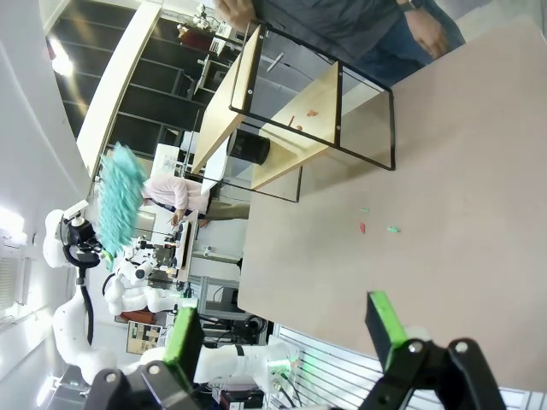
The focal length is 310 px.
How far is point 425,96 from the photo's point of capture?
0.545 m

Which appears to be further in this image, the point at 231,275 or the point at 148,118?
the point at 148,118

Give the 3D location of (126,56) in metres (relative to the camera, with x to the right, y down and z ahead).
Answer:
(-2.919, -3.061, 5.048)

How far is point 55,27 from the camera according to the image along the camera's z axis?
4.286 m

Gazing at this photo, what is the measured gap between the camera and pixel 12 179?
198.2cm

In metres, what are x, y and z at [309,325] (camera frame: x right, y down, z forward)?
(0.093, 0.293, 0.754)

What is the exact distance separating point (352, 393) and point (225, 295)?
2.350 m

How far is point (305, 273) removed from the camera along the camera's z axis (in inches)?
32.54

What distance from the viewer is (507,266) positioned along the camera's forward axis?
340 mm

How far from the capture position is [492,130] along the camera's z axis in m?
0.396

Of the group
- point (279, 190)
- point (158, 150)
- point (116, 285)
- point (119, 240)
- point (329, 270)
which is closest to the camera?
point (119, 240)

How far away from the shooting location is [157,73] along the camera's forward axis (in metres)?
5.546

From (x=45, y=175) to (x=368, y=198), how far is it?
351.1cm

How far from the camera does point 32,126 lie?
211.4 centimetres

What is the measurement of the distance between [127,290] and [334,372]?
1.774 metres

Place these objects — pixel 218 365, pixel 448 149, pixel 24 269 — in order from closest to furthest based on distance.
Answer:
pixel 448 149, pixel 218 365, pixel 24 269

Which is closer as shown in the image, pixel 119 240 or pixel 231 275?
pixel 119 240

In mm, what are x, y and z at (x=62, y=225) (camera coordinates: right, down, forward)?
(-604, 41, 736)

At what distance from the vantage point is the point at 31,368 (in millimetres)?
2677

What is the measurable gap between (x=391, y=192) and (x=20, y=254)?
3380 millimetres

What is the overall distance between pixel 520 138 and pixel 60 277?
541.3 cm

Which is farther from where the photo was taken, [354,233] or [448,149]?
[354,233]

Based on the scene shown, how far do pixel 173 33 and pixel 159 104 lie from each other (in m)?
1.698
